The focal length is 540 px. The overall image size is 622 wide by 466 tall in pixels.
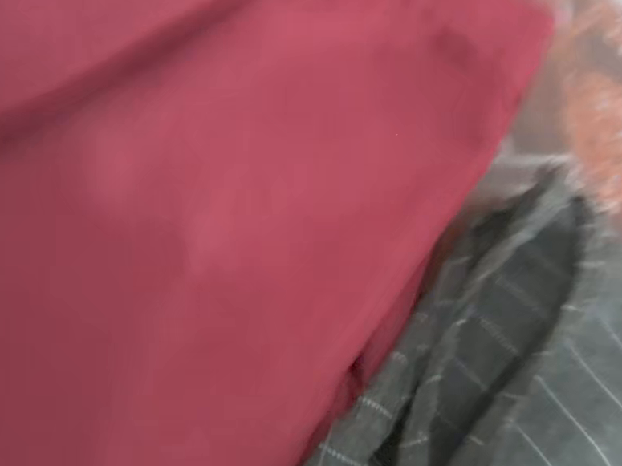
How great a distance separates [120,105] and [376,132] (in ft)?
0.17

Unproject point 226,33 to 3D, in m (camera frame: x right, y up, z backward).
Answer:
(-0.017, 0.041, -0.125)

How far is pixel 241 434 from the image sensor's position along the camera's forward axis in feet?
0.38

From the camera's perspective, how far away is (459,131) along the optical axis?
0.13m

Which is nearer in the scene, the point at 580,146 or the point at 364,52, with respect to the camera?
the point at 364,52

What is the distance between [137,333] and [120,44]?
53mm

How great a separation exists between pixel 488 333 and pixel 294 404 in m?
0.05

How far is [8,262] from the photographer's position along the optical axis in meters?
0.12

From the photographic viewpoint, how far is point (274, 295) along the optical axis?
11.8 centimetres

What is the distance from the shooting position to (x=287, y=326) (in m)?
0.12

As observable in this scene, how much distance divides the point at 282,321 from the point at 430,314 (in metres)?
0.04

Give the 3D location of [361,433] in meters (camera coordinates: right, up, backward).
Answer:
(0.012, -0.040, -0.116)

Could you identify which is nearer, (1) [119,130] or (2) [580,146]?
(1) [119,130]

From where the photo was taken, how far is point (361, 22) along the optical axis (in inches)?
5.08

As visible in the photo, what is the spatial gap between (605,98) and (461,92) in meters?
0.08

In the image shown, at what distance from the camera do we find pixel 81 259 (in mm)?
116

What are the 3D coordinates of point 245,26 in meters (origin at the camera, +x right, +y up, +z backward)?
(-0.013, 0.043, -0.126)

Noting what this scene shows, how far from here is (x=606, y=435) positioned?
0.12 metres

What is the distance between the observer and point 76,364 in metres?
0.11

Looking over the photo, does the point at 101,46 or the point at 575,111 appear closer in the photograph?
the point at 101,46

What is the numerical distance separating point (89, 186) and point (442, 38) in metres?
0.09
